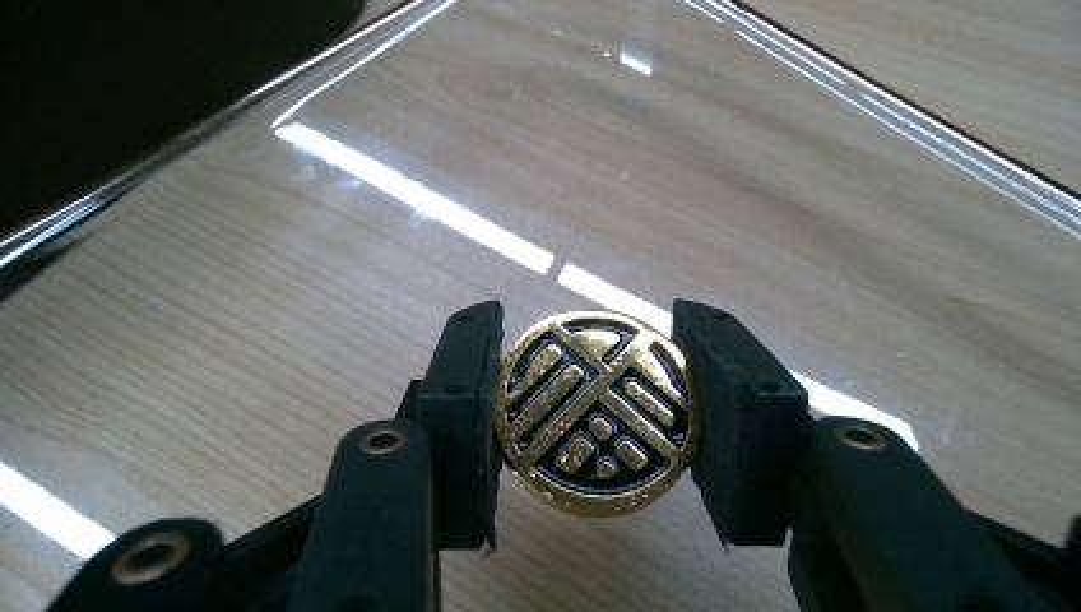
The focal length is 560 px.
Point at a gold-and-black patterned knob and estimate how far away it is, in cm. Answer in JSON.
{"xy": [595, 414], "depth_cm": 8.7}
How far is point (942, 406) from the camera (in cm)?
14.4
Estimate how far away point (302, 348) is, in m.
0.148
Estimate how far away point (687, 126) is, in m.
0.194
